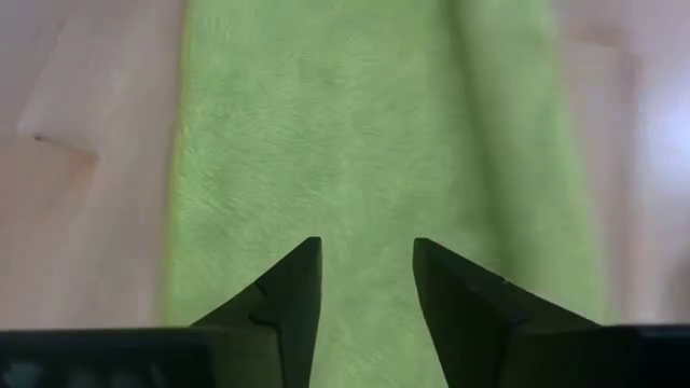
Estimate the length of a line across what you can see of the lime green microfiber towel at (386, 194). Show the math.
Actual size: about 20.9 cm
Endpoints: (173, 194), (584, 194)
Size in the image = 584 - 173 = 411 px
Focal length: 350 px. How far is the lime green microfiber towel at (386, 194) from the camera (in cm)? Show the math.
Distance = focal length * actual size / size in the image = 350 * 20.9 / 411 = 17.8 cm
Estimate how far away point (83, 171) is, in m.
0.168
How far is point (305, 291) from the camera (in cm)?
7.3
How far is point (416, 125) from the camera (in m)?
0.184
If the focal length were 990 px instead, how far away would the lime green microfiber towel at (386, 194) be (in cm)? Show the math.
Distance = focal length * actual size / size in the image = 990 * 20.9 / 411 = 50.3 cm
